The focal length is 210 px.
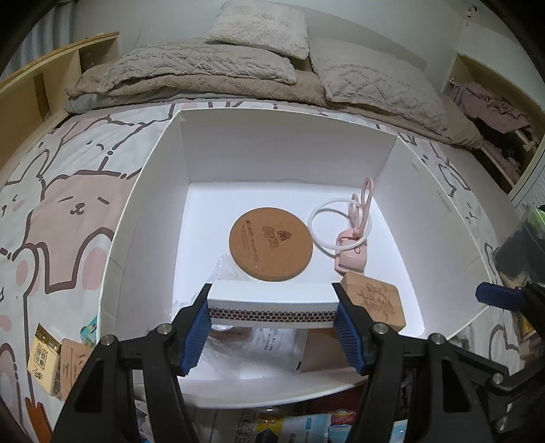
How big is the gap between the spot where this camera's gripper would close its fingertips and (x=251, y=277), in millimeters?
87

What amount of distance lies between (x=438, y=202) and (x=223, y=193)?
0.923 feet

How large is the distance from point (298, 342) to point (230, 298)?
11.6 centimetres

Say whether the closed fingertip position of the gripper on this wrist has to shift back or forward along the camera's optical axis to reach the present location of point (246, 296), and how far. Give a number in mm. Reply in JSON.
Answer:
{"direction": "back", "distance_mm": 33}

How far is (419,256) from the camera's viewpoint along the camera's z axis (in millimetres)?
225

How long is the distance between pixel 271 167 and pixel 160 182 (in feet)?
0.509

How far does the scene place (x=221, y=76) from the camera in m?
0.485

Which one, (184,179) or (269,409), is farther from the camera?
(184,179)

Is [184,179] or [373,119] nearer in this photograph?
[184,179]

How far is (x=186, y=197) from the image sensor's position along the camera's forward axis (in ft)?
0.871

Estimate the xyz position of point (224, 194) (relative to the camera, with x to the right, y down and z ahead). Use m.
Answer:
(-0.062, -0.053, 0.277)

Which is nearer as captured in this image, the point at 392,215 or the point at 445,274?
the point at 445,274

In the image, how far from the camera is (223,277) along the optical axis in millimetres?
210

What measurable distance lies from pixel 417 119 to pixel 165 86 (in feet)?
3.017

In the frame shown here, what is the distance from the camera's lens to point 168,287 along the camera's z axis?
0.180 m

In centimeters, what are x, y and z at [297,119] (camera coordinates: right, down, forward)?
(3.2, -13.5, 22.1)

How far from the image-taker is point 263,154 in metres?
0.258

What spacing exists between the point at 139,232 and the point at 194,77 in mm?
587

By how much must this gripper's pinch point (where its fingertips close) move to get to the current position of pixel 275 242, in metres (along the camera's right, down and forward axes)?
(0.006, -0.025, 0.104)

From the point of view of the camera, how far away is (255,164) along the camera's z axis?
26.9cm

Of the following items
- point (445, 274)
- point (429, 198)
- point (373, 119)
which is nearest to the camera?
point (445, 274)

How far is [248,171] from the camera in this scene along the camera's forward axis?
0.916 feet

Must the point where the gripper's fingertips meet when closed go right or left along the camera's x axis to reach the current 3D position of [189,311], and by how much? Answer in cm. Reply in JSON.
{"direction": "left", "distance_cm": 3.7}

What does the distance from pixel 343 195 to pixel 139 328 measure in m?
0.310

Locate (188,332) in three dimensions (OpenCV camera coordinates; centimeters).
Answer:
(-3.3, 4.0, 7.4)

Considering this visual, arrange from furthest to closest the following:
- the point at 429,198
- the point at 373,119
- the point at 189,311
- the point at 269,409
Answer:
1. the point at 373,119
2. the point at 429,198
3. the point at 269,409
4. the point at 189,311

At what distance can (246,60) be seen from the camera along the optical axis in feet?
1.597
